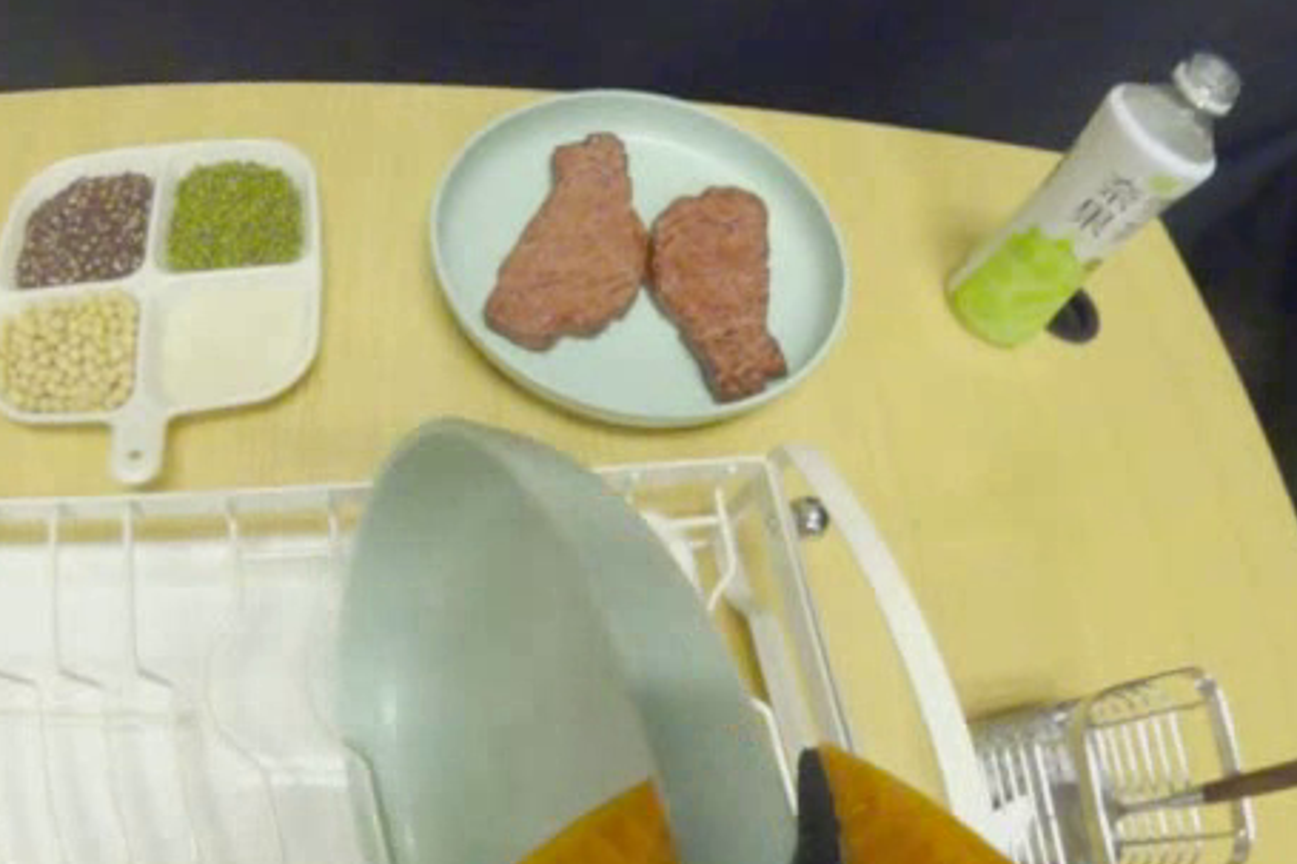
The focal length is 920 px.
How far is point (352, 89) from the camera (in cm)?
48.3
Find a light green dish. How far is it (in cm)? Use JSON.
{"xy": [617, 377], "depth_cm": 41.7}
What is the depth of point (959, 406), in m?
0.48
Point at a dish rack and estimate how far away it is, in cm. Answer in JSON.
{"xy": [61, 805], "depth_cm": 22.6}
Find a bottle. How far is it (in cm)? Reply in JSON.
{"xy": [1138, 158], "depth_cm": 37.3}
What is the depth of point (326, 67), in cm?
51.8
